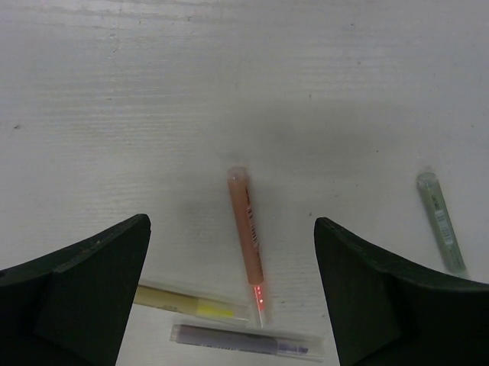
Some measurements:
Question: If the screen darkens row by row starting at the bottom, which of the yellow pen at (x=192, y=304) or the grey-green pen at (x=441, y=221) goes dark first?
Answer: the yellow pen

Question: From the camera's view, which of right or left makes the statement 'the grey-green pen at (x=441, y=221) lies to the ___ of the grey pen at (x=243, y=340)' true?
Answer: right

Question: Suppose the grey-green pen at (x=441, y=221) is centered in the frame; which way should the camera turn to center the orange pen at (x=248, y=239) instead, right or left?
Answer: left

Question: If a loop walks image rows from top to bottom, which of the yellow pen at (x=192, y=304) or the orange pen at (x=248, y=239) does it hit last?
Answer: the yellow pen

